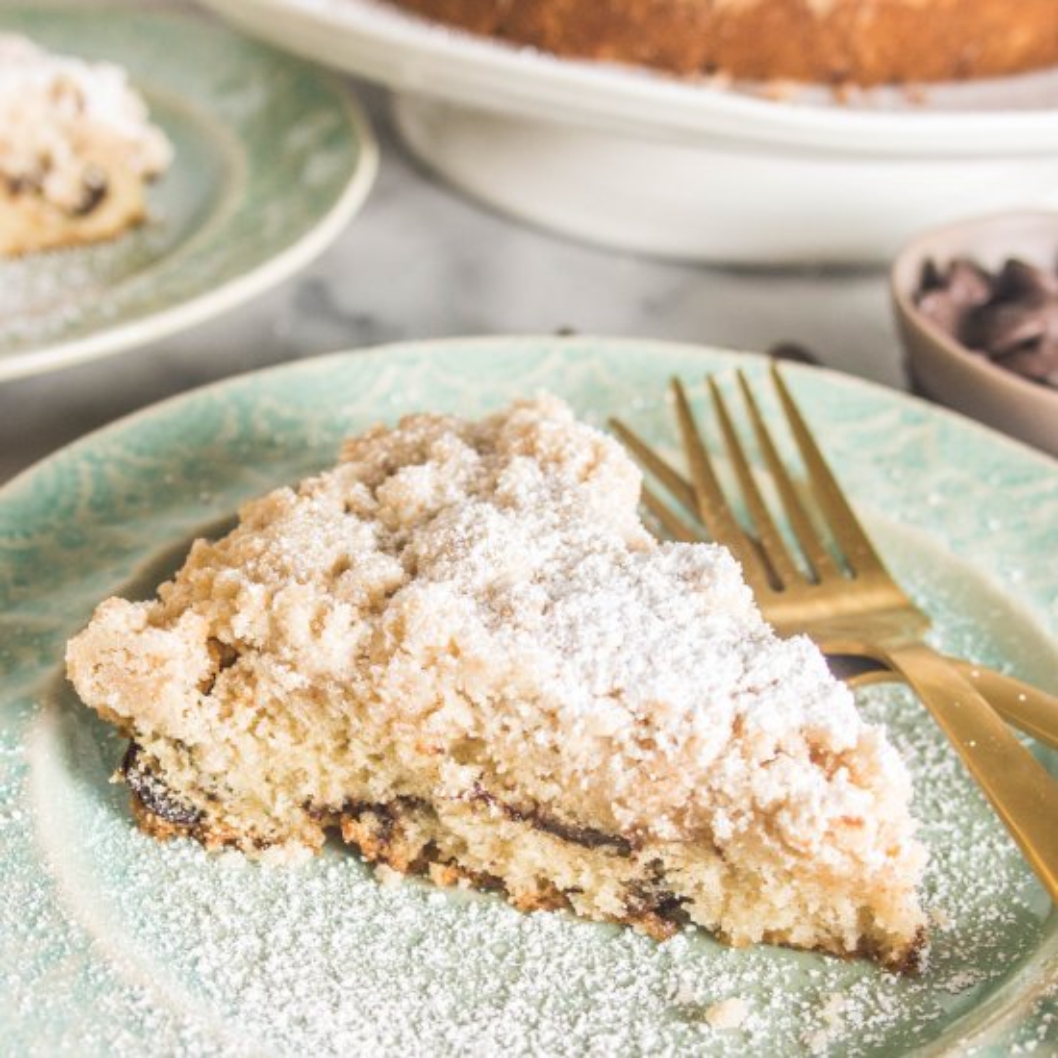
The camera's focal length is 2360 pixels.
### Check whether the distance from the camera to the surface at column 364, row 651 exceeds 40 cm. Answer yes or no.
No

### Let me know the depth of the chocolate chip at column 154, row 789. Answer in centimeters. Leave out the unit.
28.7

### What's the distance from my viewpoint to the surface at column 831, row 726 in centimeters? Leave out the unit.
27.4

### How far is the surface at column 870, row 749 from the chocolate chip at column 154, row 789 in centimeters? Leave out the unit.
8.7

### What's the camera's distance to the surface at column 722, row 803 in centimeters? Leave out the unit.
27.4

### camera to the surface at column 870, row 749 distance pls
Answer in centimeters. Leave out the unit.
27.4

